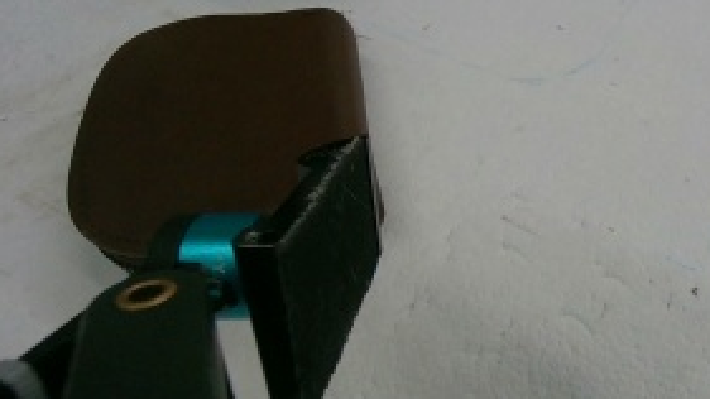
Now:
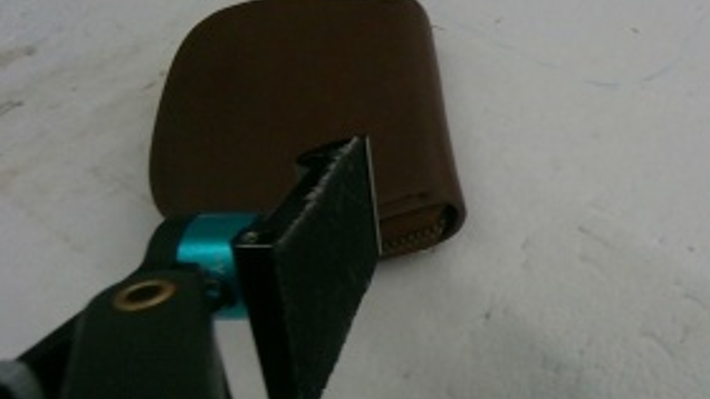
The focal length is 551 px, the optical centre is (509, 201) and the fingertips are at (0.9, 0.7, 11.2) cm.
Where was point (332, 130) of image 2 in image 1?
[256, 140]
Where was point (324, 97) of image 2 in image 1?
[245, 108]
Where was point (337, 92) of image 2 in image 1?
[258, 103]
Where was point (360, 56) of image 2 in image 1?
[281, 68]
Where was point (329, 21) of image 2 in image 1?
[251, 36]
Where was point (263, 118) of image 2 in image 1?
[183, 132]
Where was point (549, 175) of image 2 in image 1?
[473, 170]
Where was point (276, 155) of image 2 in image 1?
[198, 168]
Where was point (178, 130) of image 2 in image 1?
[97, 149]
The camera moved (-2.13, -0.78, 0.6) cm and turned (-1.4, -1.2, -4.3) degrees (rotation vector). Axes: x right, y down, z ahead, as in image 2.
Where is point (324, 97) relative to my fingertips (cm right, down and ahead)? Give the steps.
Same point in image 1: (245, 108)
Lens distortion: small
Corrected for the turn = (245, 108) rotated by (1.4, 1.2, 4.3) degrees = (266, 76)
Disparity in x = 266 - 324 = -58 px
Pixels from centre = 266 - 509 = -243 px
Depth = (focal length · move right - pixels from centre · move ahead) / disparity = (551 · (-2.13) - (-243) · 0.6) / (-58) = (-1173.63 - (-145.8)) / (-58) = -1027.83 / (-58) = 17.7 cm
Right of the camera = (x - centre x) · depth / focal length = (324 - 509) · 17.7 / 551 = -5.9 cm
Down from the camera = (y - centre y) · depth / focal length = (97 - 201) · 17.7 / 551 = -3.3 cm
Offset = (right, down, depth) - fingertips = (-5.9, -3.3, 17.7) - (0.9, 0.7, 11.2) = (-6.8, -4.0, 6.5) cm
Between the fingers? no
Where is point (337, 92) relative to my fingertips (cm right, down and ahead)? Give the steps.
Same point in image 1: (258, 103)
Lens distortion: small
Corrected for the turn = (258, 103) rotated by (1.4, 1.2, 4.3) degrees = (279, 72)
Disparity in x = 279 - 337 = -58 px
Pixels from centre = 279 - 509 = -230 px
Depth = (focal length · move right - pixels from centre · move ahead) / disparity = (551 · (-2.13) - (-230) · 0.6) / (-58) = (-1173.63 - (-138)) / (-58) = -1035.63 / (-58) = 17.9 cm
Right of the camera = (x - centre x) · depth / focal length = (337 - 509) · 17.9 / 551 = -5.6 cm
Down from the camera = (y - centre y) · depth / focal length = (92 - 201) · 17.9 / 551 = -3.5 cm
Offset = (right, down, depth) - fingertips = (-5.6, -3.5, 17.9) - (0.9, 0.7, 11.2) = (-6.5, -4.2, 6.7) cm
Between the fingers? no
